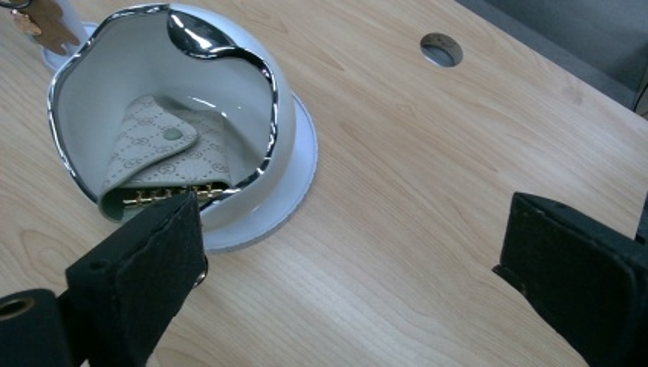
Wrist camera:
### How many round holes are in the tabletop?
There is one round hole visible in the tabletop.

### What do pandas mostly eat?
Bamboo

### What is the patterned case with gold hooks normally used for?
Holding keys

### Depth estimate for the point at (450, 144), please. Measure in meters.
approximately 0.314 m

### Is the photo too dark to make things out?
No, it is lit well enough to see the objects clearly.

